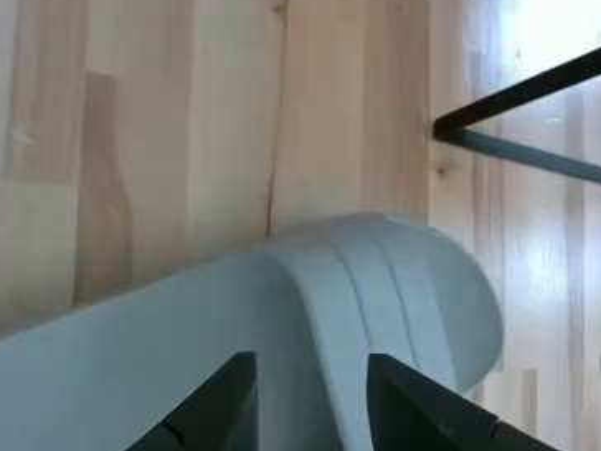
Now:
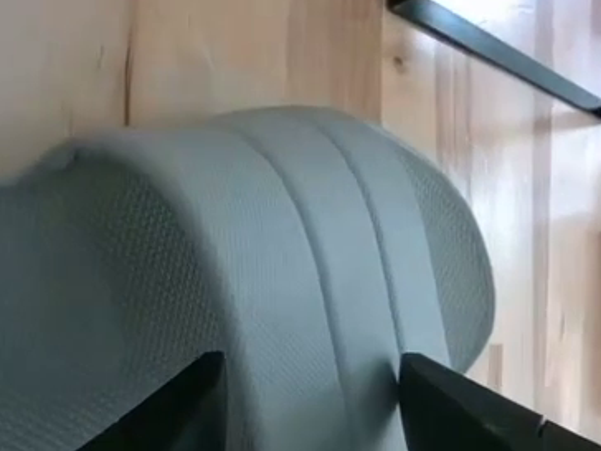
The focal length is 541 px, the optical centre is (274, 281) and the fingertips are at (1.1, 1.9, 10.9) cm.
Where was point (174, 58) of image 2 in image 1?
[295, 188]
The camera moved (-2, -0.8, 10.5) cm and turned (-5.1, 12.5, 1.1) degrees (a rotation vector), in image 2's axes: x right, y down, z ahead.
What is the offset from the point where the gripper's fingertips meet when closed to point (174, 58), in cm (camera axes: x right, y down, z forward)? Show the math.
In image 1: (295, 188)
Lens distortion: small
Corrected for the turn = (295, 188) rotated by (5.1, -12.5, -1.1) degrees = (173, 136)
Disparity in y = 136 - 58 = 78 px
Pixels from centre = 136 - 281 = -145 px
Depth = (focal length * move down - pixels from centre * move ahead) / disparity = (541 * (-0.8) - (-145) * 10.5) / 78 = (-432.8 - (-1522.5)) / 78 = 1089.7 / 78 = 14.0 cm
Right of the camera = (x - centre x) * depth / focal length = (174 - 274) * 14.0 / 541 = -2.6 cm
Down from the camera = (y - centre y) * depth / focal length = (58 - 281) * 14.0 / 541 = -5.8 cm
From the fingertips = (right, down, depth) - fingertips = (-2.6, -5.8, 14.0) - (1.1, 1.9, 10.9) = (-3.7, -7.7, 3.1) cm
Between the fingers? no
